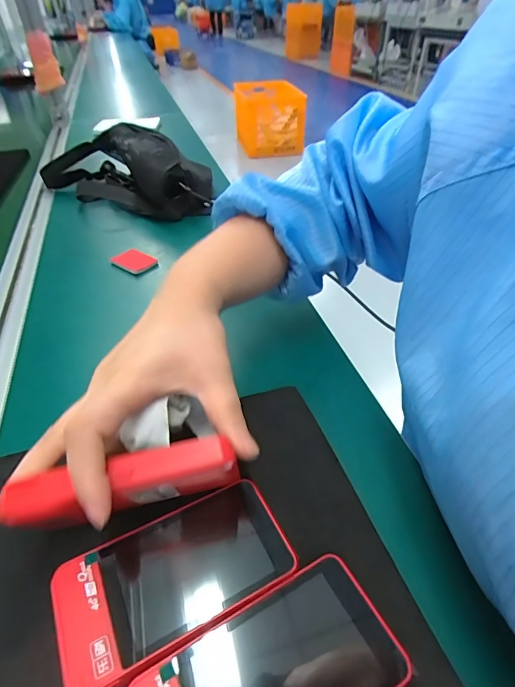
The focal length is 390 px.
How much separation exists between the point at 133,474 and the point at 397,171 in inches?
9.92

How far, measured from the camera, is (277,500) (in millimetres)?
256

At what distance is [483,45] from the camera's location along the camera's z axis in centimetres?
19.9

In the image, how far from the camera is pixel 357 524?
0.243m

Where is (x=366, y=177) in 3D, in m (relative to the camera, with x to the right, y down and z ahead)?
(0.080, -0.121, 0.288)

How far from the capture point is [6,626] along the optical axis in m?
0.205

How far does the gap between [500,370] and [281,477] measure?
0.155 metres

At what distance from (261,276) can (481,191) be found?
0.159 metres

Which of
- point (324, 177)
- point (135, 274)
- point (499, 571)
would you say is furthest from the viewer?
point (135, 274)

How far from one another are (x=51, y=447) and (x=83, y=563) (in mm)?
63

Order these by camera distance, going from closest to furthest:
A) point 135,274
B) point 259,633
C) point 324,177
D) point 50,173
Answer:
point 324,177 → point 259,633 → point 135,274 → point 50,173

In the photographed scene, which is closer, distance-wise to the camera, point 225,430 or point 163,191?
point 225,430

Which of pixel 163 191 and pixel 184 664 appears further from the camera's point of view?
pixel 163 191

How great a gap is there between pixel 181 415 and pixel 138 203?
43.4 centimetres

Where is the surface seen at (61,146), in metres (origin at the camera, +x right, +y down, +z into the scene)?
(-0.549, -0.552, 1.103)

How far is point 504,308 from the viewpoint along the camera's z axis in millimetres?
162

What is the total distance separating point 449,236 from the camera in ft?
0.646

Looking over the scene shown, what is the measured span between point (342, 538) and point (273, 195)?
25.5 centimetres

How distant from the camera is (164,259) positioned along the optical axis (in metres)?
0.501

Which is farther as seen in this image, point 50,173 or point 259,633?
point 50,173

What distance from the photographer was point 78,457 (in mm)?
187

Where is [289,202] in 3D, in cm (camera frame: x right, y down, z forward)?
(2.5, -11.3, 31.6)

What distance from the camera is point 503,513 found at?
0.146m
